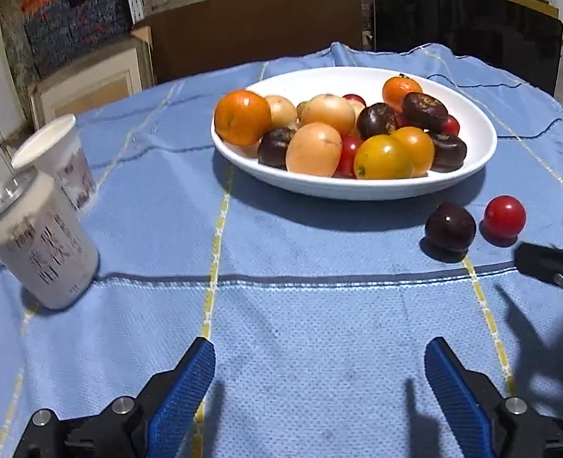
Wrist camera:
### Of the point at x=451, y=297 and the point at x=475, y=238, which lies nearer to the camera?
[A] the point at x=451, y=297
[B] the point at x=475, y=238
[A] the point at x=451, y=297

### Depth-wise, the point at x=379, y=232 or the point at x=148, y=412: which comes first?
[A] the point at x=148, y=412
[B] the point at x=379, y=232
[A] the point at x=148, y=412

### What distance separates the point at x=355, y=183 from the camera?
[A] 17 cm
[B] 27 cm
[C] 11 cm
[D] 42 cm
[A] 17 cm

### In this picture, how far from the camera is the point at x=141, y=311?
[A] 17 cm
[B] 9 cm
[C] 5 cm
[D] 2 cm
[A] 17 cm

### What depth does the camera see the point at x=112, y=285 at?
[A] 19 cm
[B] 5 cm
[C] 10 cm
[D] 2 cm
[A] 19 cm

### Give the 3D distance separating the point at x=141, y=311 and the point at x=112, y=285. A rough figure will do.
4 cm.

